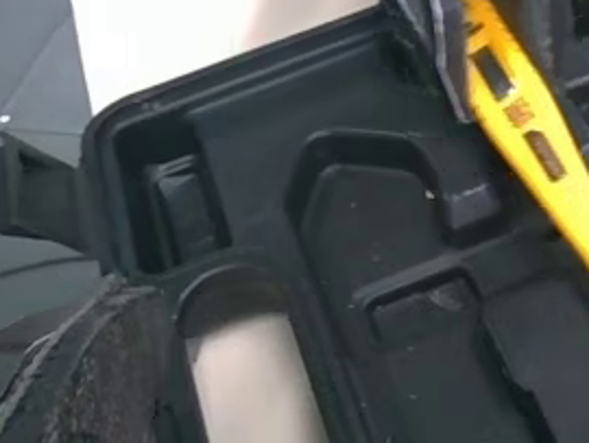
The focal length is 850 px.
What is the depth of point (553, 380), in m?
0.184
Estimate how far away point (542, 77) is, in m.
0.218
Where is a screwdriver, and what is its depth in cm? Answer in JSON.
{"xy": [511, 101], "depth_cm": 21.3}
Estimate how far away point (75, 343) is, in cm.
7.3
